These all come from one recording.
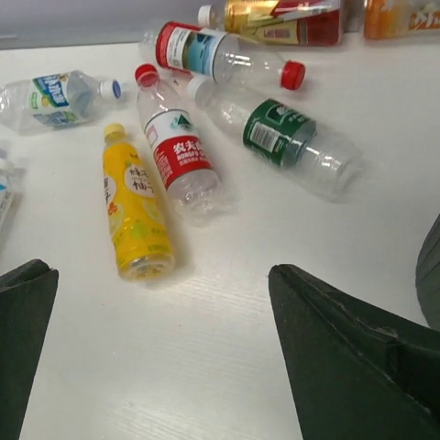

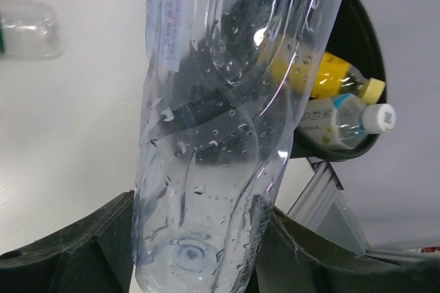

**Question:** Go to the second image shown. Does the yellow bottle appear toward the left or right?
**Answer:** right

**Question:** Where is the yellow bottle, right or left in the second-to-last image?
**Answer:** left

